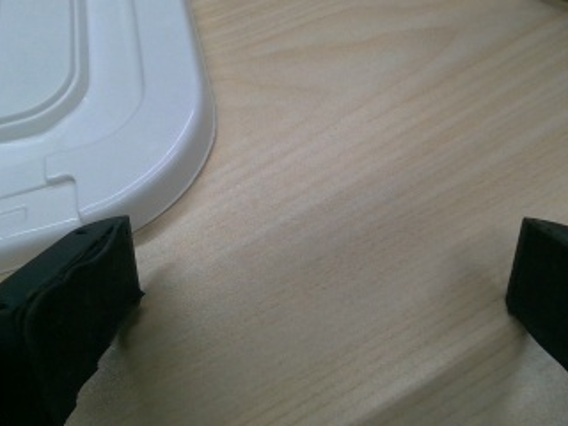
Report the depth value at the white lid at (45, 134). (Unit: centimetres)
11.3 centimetres.
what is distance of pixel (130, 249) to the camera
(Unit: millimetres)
84 millimetres.
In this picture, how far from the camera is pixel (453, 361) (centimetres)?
9.1 centimetres.
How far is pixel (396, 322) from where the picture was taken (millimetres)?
96 millimetres.
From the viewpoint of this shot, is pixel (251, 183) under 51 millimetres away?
No.
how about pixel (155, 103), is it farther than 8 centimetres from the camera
Yes.
